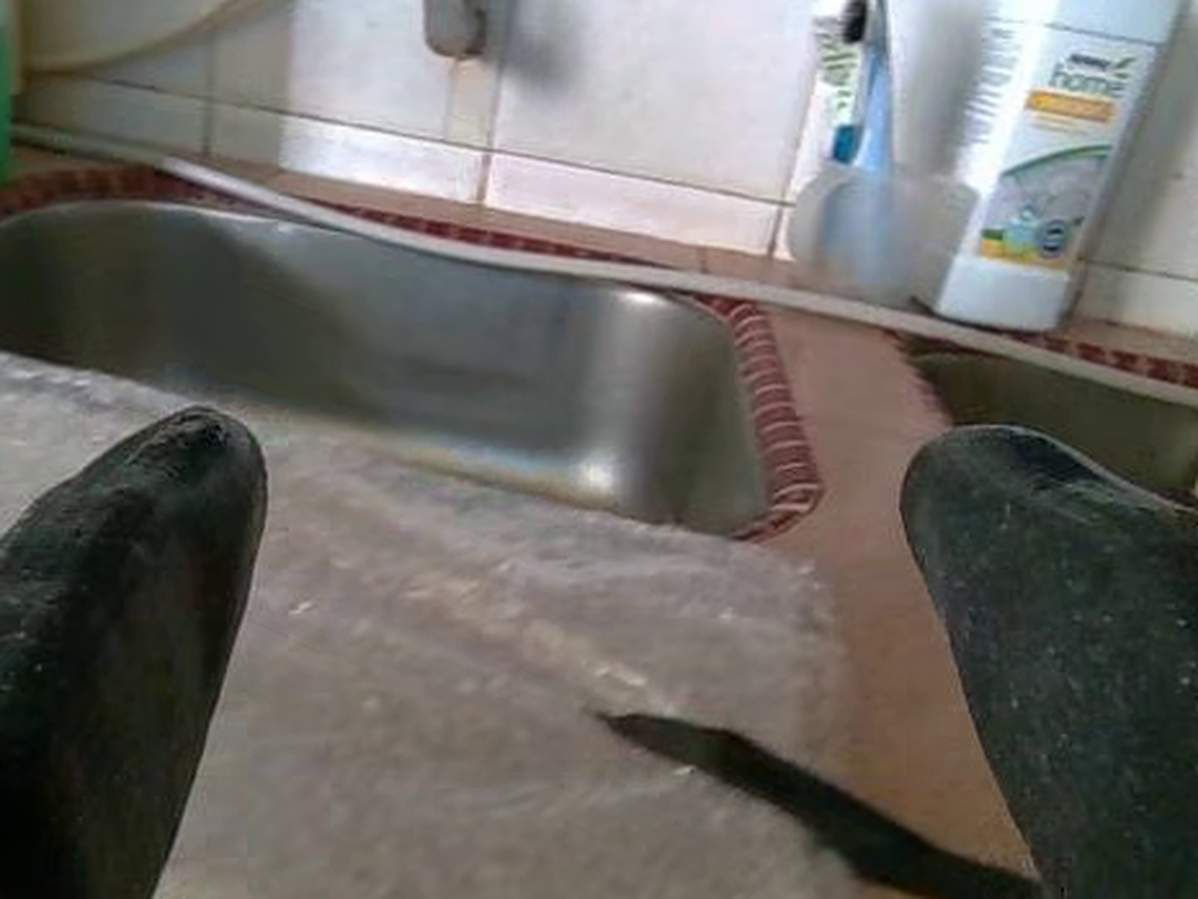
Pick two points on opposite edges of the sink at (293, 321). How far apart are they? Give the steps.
Physical size ~ 11.9 cm
Edge pixels: (273, 406), (316, 231)
Size in pixels = sqrt((316 - 273)**2 + (406 - 231)**2) = 180 px
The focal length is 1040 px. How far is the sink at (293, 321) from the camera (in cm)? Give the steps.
Depth = focal length * physical size / size in pixels = 1040 * 11.9 / 180 = 68.8 cm
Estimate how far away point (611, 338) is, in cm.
61.2
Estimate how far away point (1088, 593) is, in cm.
7.3
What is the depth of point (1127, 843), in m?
0.07
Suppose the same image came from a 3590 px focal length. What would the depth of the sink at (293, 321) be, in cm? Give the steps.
Depth = focal length * physical size / size in pixels = 3590 * 11.9 / 180 = 237.3 cm
